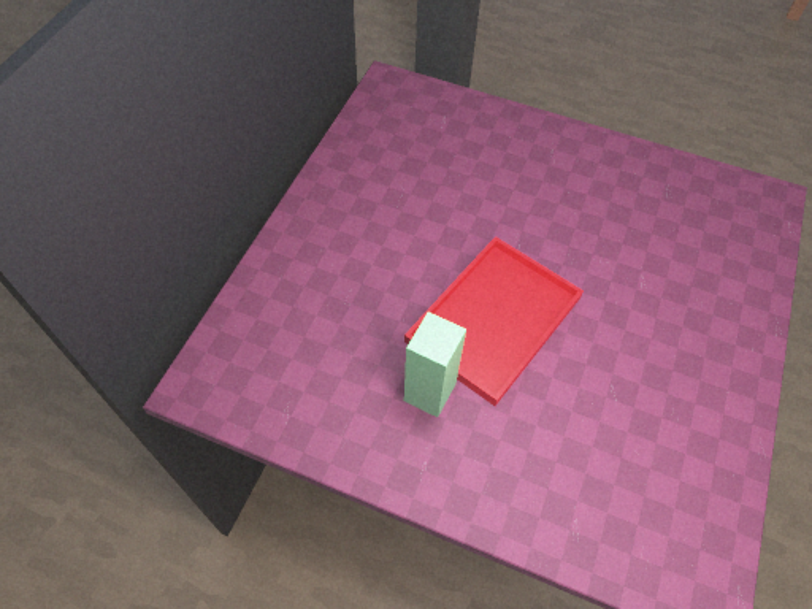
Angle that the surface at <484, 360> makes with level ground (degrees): 0
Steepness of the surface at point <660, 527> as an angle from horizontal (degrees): 0
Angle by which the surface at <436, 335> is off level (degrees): 0
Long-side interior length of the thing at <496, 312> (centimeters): 24.9
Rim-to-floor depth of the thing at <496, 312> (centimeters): 1.8
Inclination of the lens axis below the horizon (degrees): 58
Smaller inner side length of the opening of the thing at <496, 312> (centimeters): 17.1
